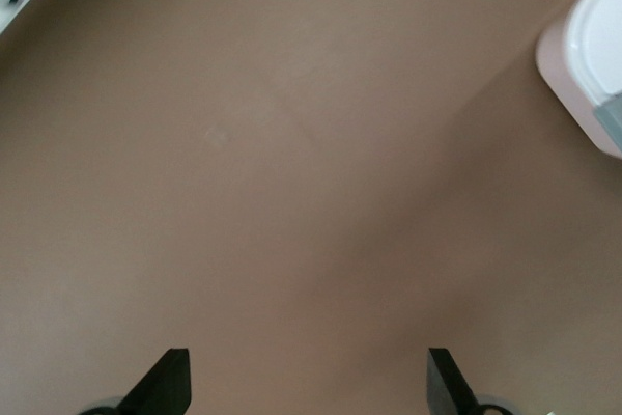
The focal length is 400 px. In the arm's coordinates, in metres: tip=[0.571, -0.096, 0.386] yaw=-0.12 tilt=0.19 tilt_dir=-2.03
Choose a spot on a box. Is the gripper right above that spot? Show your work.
Box: at (606, 77)
Spot straight below the gripper: (345, 175)
Offset right in the picture ≈ 0.241 m
Offset up in the picture ≈ 0.116 m
Picture right, in the arm's axes = (cos(yaw), sin(yaw)) = (cos(-0.12), sin(-0.12)) = (0.993, -0.120)
Picture up, in the arm's axes = (-sin(yaw), cos(yaw)) = (0.120, 0.993)
Move = offset right × picture right + offset up × picture up = 0.241 × (0.993, -0.120) + 0.116 × (0.120, 0.993) = (0.253, 0.086) m
Goal = tip + move = (0.571, -0.096) + (0.253, 0.086) = (0.824, -0.010) m
Distance to move = √(0.253² + 0.086²) = 0.267 m
Lined up (within 0.02 m)? 0.267 ≥ 0.02, so no
